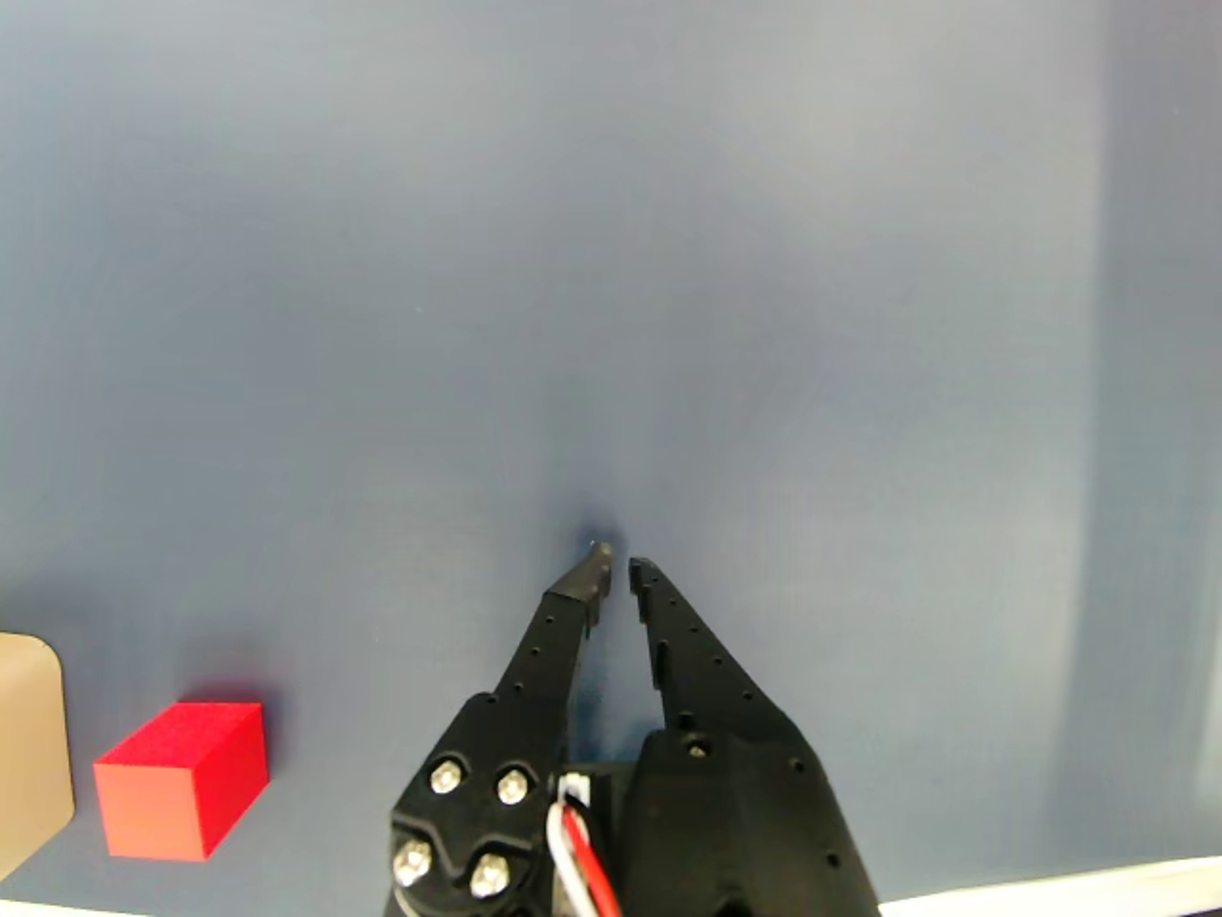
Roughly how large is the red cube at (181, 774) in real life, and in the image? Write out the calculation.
Real span ≈ 4.8 cm
Opposite edges: (177, 703), (186, 860)
Span in pixels = √((186 − 177)² + (860 − 703)²) = 157 px
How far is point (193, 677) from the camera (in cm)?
16.0
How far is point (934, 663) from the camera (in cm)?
17.1
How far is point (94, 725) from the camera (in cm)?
16.0
